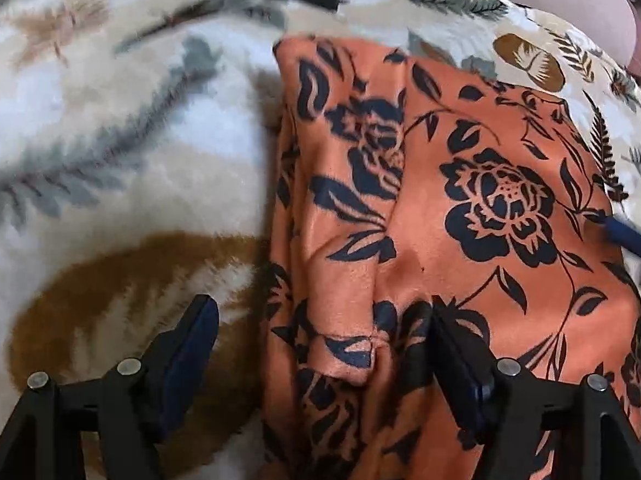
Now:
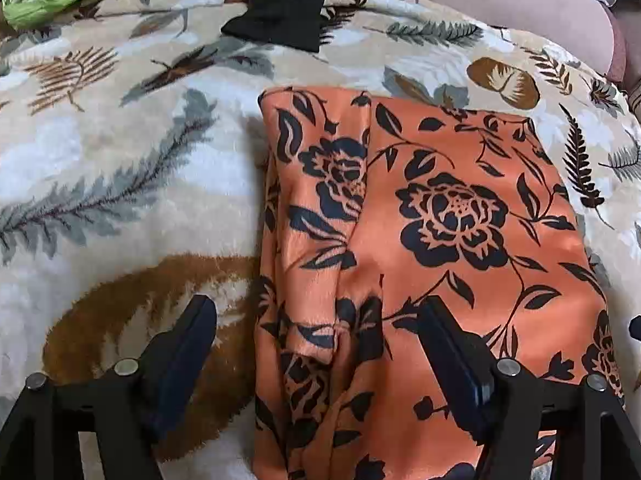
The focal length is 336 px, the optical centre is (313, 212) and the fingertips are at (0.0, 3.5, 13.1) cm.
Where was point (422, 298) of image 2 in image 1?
[468, 299]
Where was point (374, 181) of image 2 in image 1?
[414, 152]
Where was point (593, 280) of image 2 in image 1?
[631, 282]
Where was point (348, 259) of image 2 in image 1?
[387, 248]
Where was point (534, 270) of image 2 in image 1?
[581, 269]
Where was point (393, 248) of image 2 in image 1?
[436, 236]
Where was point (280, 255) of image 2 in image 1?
[298, 238]
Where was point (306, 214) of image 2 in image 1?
[334, 187]
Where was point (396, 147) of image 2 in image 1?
[436, 113]
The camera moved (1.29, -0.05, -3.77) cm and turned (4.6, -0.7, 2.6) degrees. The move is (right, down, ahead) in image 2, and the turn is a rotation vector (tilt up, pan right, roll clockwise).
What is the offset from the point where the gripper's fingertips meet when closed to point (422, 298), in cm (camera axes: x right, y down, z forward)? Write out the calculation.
Match in image 1: (468, 299)
Lens distortion: too large to triangulate
Depth ~ 15.0 cm
Right of the camera ~ 5.1 cm
Down from the camera ~ 4.1 cm
From the fingertips = (right, down, depth) - fingertips = (5.1, 4.1, 15.0) - (0.0, 3.5, 13.1) = (5.1, 0.6, 1.9) cm
Between the fingers? no
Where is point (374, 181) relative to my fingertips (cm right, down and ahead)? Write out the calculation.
Match in image 1: (414, 152)
Lens distortion: small
With the camera's turn undone = (414, 152) rotated by (-4.6, 0.7, -2.6) degrees = (415, 175)
Shift in x = 415 - 374 = 41 px
Pixels from centre = 415 - 313 = 102 px
Depth = (focal length * move right - pixels from centre * move ahead) / shift = (336 * 1.29 - 102 * (-3.77)) / 41 = (433.44 - (-384.54)) / 41 = 817.98 / 41 = 20.0 cm
Right of the camera = (x - centre x) * depth / focal length = (374 - 313) * 20.0 / 336 = 3.6 cm
Down from the camera = (y - centre y) * depth / focal length = (181 - 212) * 20.0 / 336 = -1.8 cm
From the fingertips = (right, down, depth) - fingertips = (3.6, -1.8, 20.0) - (0.0, 3.5, 13.1) = (3.6, -5.3, 6.9) cm
Between the fingers? no
